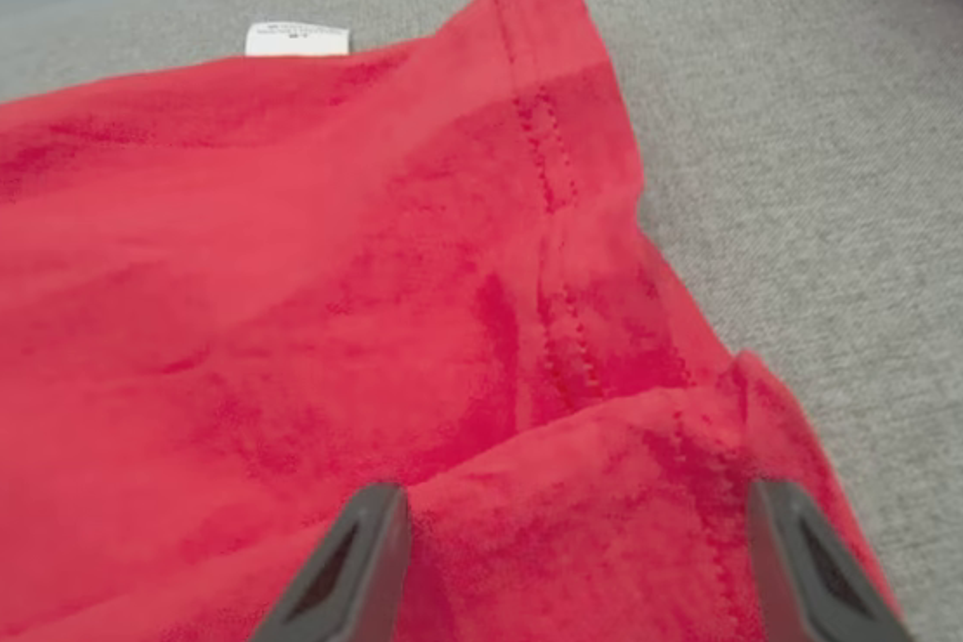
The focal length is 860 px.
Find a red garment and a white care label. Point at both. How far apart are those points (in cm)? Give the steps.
Red garment: pixel (26, 351), depth ≈ 15.9 cm
White care label: pixel (280, 35), depth ≈ 22.1 cm
Gap across the image ≈ 9.3 cm
Depth gap = 22.1 - 15.9 = 6.2 cm
Distance = √(gap across the image² + depth gap²) = √(9.3² + 6.2²) = 11.2 cm
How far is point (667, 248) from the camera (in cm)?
15.8
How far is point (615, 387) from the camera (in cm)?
12.8
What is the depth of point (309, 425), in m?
0.140
